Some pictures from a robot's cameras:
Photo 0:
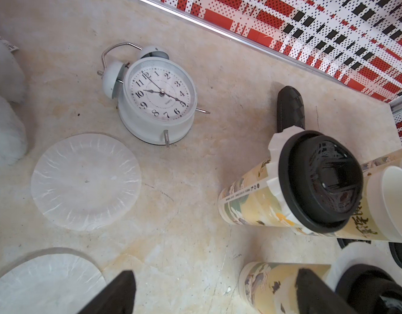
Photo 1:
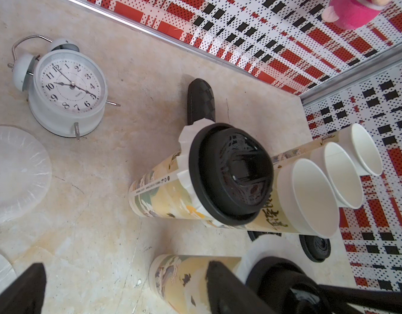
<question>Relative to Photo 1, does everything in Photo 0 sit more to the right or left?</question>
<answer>right</answer>
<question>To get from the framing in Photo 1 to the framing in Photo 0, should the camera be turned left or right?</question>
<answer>left</answer>
